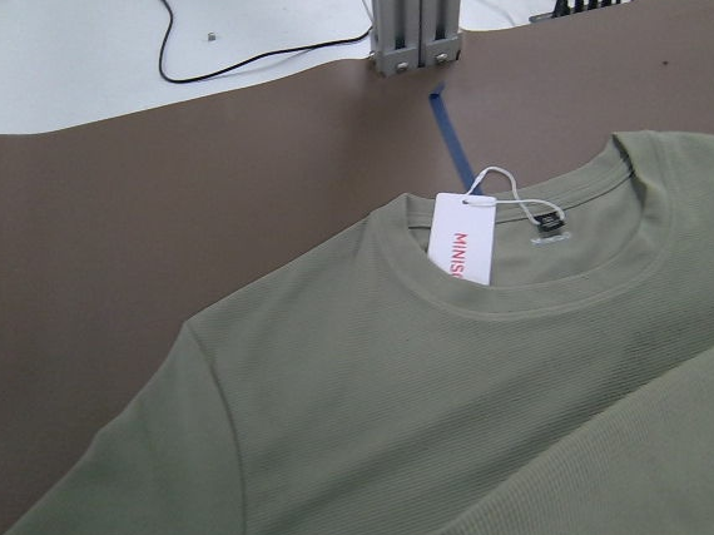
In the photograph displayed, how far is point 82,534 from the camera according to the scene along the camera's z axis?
12.22 inches

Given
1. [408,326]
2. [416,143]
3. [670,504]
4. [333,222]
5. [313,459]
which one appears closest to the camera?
[670,504]

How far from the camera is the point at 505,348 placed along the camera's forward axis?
1.124 ft

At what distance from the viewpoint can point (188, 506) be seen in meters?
0.311

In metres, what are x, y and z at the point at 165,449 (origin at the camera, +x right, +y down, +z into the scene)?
(-0.108, 0.102, 0.329)

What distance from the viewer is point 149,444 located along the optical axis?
0.332 metres

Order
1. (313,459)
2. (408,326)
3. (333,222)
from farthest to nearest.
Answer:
(333,222), (408,326), (313,459)

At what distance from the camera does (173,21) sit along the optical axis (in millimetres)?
695

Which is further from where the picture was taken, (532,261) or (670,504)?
(532,261)

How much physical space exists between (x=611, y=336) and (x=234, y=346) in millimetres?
227

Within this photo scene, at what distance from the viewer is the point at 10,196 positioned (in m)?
0.436

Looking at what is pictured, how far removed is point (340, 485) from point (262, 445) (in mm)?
49

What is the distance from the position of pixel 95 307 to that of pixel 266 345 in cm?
12.0

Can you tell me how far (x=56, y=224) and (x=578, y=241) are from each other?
362 mm

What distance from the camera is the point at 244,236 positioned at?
1.315 feet

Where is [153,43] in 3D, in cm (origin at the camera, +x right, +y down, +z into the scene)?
(-23.6, -26.0, 67.8)

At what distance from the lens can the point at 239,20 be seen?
2.254ft

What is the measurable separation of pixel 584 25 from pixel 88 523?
50.5cm

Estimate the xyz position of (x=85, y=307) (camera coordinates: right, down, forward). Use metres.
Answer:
(-0.177, 0.026, 0.383)

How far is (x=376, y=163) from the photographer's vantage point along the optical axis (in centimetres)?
42.4

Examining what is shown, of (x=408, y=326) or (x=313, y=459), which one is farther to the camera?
(x=408, y=326)

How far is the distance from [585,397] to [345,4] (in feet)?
1.801

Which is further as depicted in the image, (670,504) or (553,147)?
(553,147)
